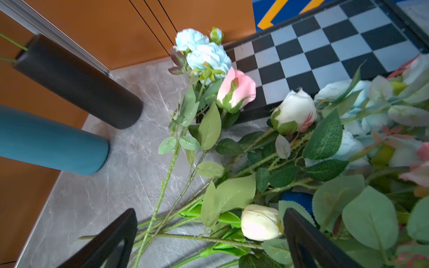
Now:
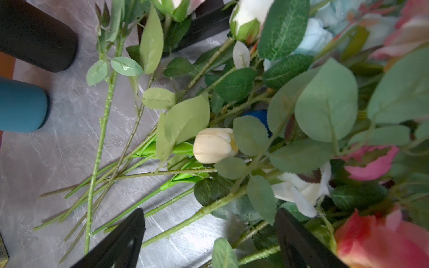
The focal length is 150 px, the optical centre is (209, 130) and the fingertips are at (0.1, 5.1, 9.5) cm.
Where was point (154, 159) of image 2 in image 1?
[195, 222]
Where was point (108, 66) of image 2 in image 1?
[176, 141]
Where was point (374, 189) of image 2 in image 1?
out of view
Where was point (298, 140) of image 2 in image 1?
[344, 237]
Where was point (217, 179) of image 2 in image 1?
[263, 258]
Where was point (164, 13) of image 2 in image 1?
[222, 108]
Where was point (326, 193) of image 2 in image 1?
out of view
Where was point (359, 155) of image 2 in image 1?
[409, 263]
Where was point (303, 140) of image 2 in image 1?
[350, 239]
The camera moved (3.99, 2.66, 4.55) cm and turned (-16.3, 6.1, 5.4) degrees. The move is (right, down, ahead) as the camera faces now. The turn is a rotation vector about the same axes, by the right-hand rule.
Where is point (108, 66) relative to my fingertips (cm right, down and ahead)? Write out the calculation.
Same point in image 1: (176, 141)
Lens distortion: small
With the camera's turn undone = (176, 141) rotated by (16.3, -6.1, -5.4) degrees = (157, 102)
Parallax in x = 157 - 108 = 49 px
Pixels from centre = 157 - 209 = -52 px
Depth = (focal length * move right - pixels from centre * move ahead) / parallax = (150 * 3.99 - (-52) * 4.55) / 49 = (598.5 - (-236.6)) / 49 = 835.1 / 49 = 17.0 cm
Right of the camera ≈ -11.5 cm
Down from the camera ≈ -6.8 cm
Offset = (right, down, depth) - fingertips = (-11.5, -6.8, 17.0) - (0.1, 5.1, 9.5) = (-11.6, -11.9, 7.5) cm
Is that point where the fingertips would close? no
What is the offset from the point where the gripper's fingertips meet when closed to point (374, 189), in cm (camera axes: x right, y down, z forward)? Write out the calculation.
Same point in image 1: out of view, so can't triangulate
Depth by eye ≈ 11.7 cm
Right of the camera ≈ 12.9 cm
Down from the camera ≈ 4.2 cm
Offset = (right, down, depth) - fingertips = (12.9, 4.2, 11.7) - (0.1, 5.1, 9.5) = (12.8, -0.9, 2.2) cm
Is that point where the fingertips would close? no
